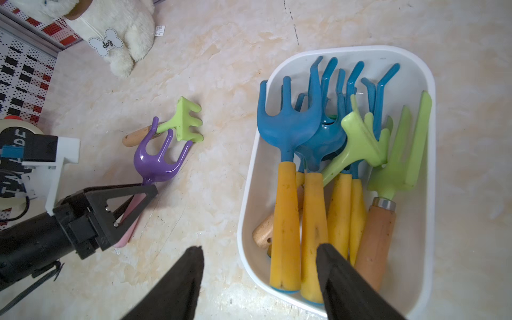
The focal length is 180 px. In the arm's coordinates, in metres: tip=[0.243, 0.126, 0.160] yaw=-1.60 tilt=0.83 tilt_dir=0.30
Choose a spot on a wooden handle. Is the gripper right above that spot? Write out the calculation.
Wooden handle: at (376, 240)
Spot straight below the gripper: (283, 245)
Gap right in the image ≈ 0.077 m
Gap up in the image ≈ 0.002 m
Image right, in the arm's axes = (cos(yaw), sin(yaw)) = (cos(-1.60), sin(-1.60)) = (-0.029, -1.000)
Image up, in the arm's axes = (-sin(yaw), cos(yaw)) = (1.000, -0.029)
Move = gap right × image right + gap up × image up = 0.077 × (-0.029, -1.000) + 0.002 × (1.000, -0.029) = (0.000, -0.077) m
New position = tip + move = (0.243, 0.126) + (0.000, -0.077) = (0.243, 0.049) m
Distance to move = √(0.000² + (-0.077)²) = 0.077 m
Lined up (within 0.02 m)? 0.077 ≥ 0.02, so no
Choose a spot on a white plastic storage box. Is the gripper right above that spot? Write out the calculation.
White plastic storage box: at (408, 277)
Spot straight below the gripper: (283, 245)
Gap right in the image ≈ 0.096 m
Gap up in the image ≈ -0.023 m
Image right, in the arm's axes = (cos(yaw), sin(yaw)) = (cos(-1.60), sin(-1.60)) = (-0.029, -1.000)
Image up, in the arm's axes = (-sin(yaw), cos(yaw)) = (1.000, -0.029)
Move = gap right × image right + gap up × image up = 0.096 × (-0.029, -1.000) + (-0.023) × (1.000, -0.029) = (-0.026, -0.095) m
New position = tip + move = (0.243, 0.126) + (-0.026, -0.095) = (0.217, 0.031) m
Distance to move = √((-0.026)² + (-0.095)²) = 0.098 m
Lined up (within 0.02 m)? 0.098 ≥ 0.02, so no
